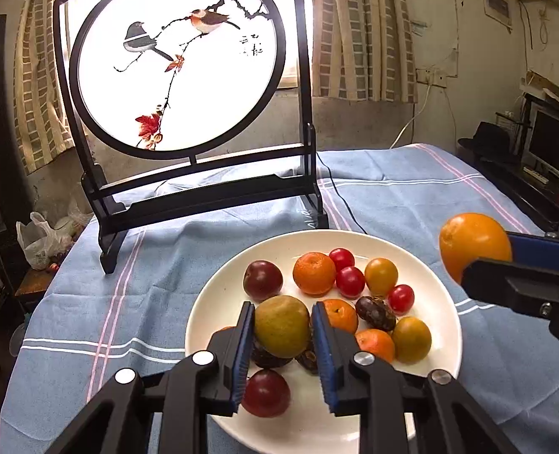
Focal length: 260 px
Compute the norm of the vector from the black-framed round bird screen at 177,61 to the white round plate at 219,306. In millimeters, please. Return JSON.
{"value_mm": 309}

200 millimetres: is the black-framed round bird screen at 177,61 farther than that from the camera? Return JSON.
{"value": true}

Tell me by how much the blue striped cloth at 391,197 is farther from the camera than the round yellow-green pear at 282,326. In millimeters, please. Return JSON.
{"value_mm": 335}

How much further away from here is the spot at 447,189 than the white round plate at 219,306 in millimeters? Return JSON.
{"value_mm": 199}

